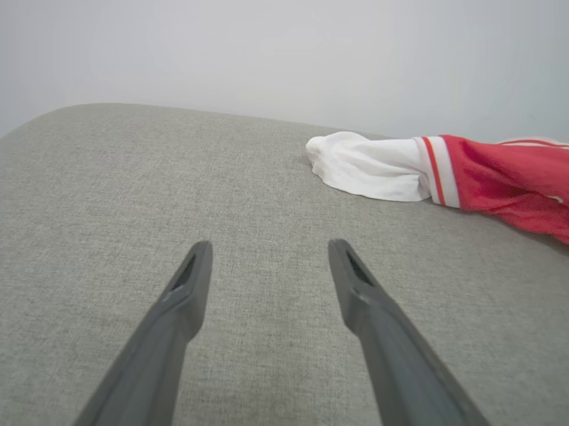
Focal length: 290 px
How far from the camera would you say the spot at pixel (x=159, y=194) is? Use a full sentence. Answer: The spot at pixel (x=159, y=194) sits 226 millimeters from the camera.
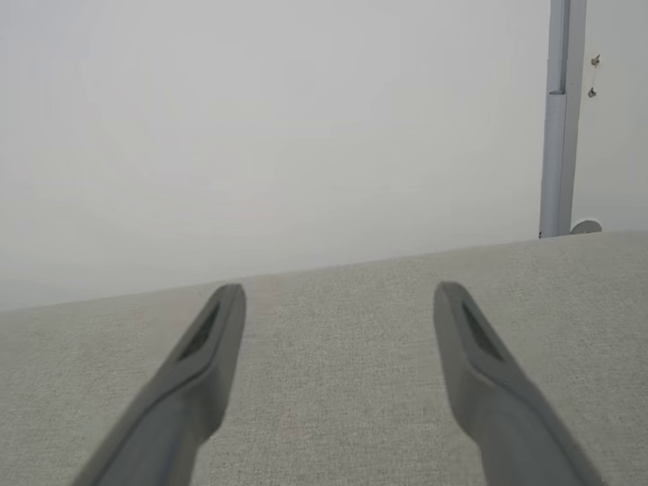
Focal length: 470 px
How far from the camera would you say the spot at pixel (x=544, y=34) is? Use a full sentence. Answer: The spot at pixel (x=544, y=34) sits 488 millimeters from the camera.
